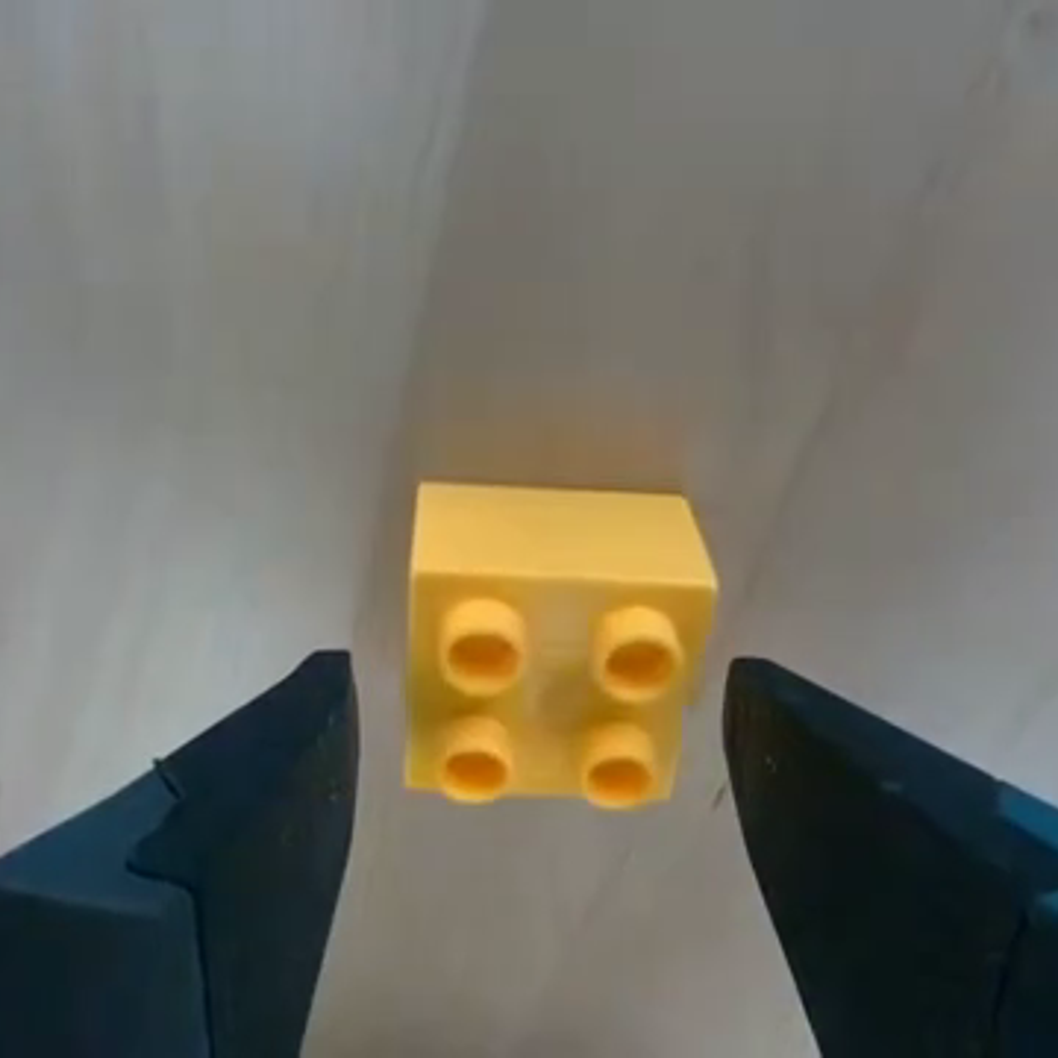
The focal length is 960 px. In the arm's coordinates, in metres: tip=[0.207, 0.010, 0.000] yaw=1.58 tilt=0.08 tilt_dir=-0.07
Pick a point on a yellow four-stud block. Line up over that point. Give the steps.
Yellow four-stud block: pixel (556, 683)
Where the gripper would land: (542, 705)
Gap right in the image ≈ 0.001 m
Gap up in the image ≈ 0.007 m
Image right, in the arm's axes = (cos(yaw), sin(yaw)) = (cos(1.58), sin(1.58)) = (-0.009, 1.000)
Image up, in the arm's axes = (-sin(yaw), cos(yaw)) = (-1.000, -0.009)
Move = gap right × image right + gap up × image up = 0.001 × (-0.009, 1.000) + 0.007 × (-1.000, -0.009) = (-0.007, 0.001) m
Target = tip + move = (0.207, 0.010) + (-0.007, 0.001) = (0.200, 0.011) m
Length of the move = √((-0.007)² + 0.001²) = 0.007 m
Lined up to begin with (within 0.02 m)? 0.007 < 0.02, so yes
